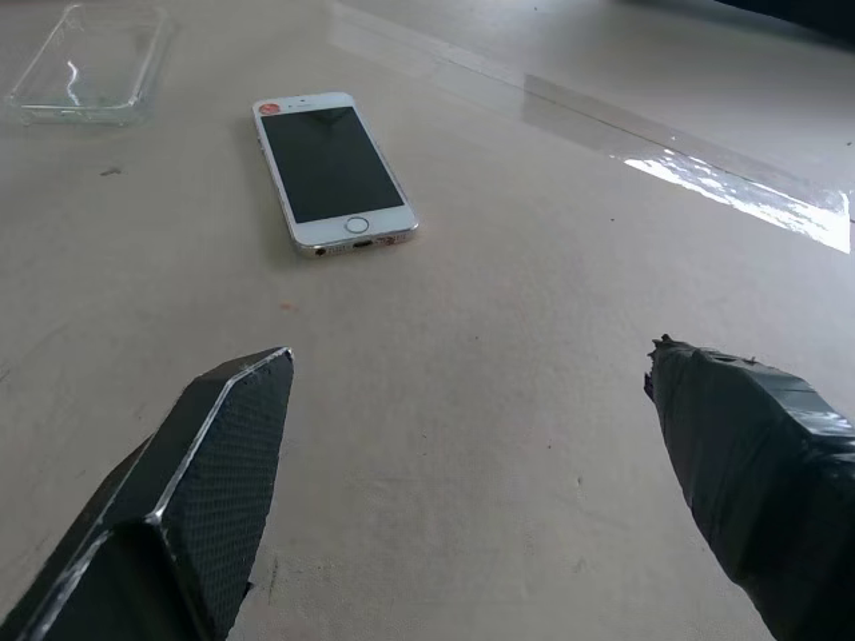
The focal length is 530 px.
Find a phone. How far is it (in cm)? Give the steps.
Position in the image: (329, 168)
Edges: (277, 188), (381, 154)
Size in pixels = sqrt((381 - 277)**2 + (188 - 154)**2) = 109 px
Physical size ~ 5.4 cm
Depth = focal length * physical size / size in pixels = 530 * 5.4 / 109 = 26.3 cm
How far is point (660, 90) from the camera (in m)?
0.329
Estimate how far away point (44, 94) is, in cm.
27.7
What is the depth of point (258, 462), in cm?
8.4
